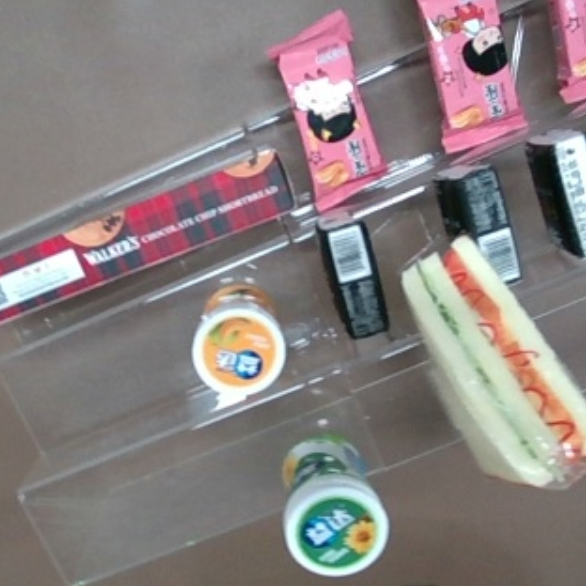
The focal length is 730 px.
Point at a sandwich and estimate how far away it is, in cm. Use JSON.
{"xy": [511, 400], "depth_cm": 37.7}
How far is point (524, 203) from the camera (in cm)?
56.5
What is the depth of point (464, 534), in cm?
64.6
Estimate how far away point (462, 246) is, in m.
0.421
